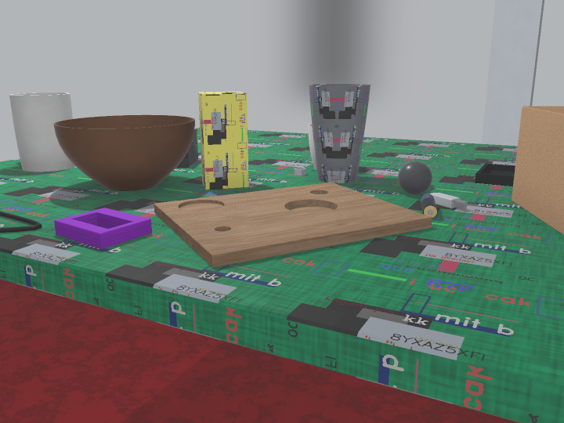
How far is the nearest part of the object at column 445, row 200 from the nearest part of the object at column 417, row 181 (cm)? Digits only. 1.6
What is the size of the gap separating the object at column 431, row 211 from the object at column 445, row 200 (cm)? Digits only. 0.9
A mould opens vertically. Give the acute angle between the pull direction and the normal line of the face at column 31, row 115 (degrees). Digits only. 90
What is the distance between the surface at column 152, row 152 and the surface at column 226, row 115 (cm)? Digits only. 10.0
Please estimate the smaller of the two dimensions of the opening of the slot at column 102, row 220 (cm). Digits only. 2.7
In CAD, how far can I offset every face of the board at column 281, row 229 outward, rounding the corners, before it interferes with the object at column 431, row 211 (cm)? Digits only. 1.4
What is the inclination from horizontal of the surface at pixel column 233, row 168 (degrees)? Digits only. 90
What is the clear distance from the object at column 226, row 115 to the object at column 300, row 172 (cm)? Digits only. 7.8
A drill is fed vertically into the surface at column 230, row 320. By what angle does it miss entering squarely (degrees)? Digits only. 90
